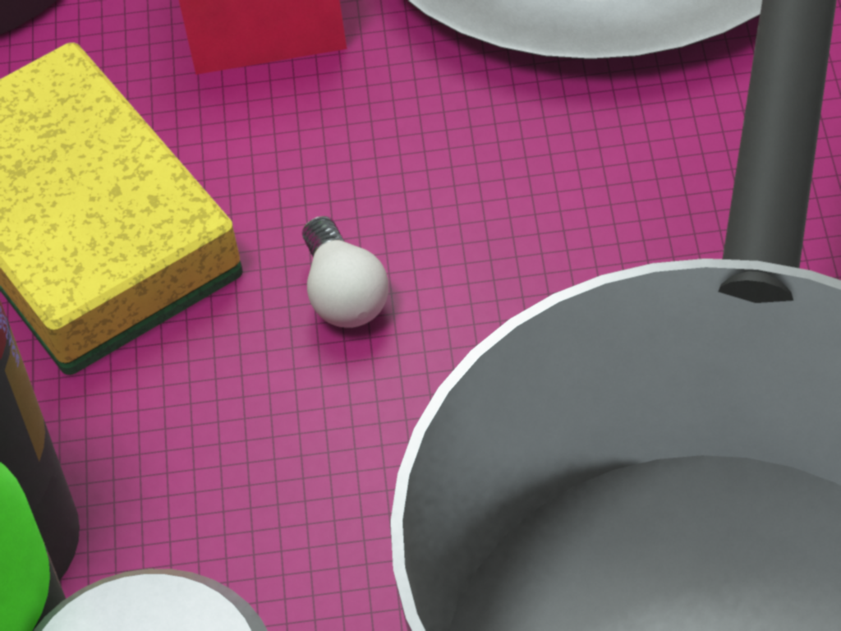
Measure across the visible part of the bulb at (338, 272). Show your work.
Actual size ≈ 2.4 cm
Edge pixels: (311, 304), (359, 248)
Size in the image = √((359 − 311)² + (304 − 248)²) = 74 px
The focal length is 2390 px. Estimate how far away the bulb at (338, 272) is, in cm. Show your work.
Distance from the camera = focal length × actual size ÷ size in the image = 2390 × 2.4 ÷ 74 = 77.5 cm
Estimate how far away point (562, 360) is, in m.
0.685
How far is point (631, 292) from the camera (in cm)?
67.3
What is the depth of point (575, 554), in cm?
72.1
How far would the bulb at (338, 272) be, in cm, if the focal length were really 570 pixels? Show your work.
Distance from the camera = focal length × actual size ÷ size in the image = 570 × 2.4 ÷ 74 = 18.5 cm
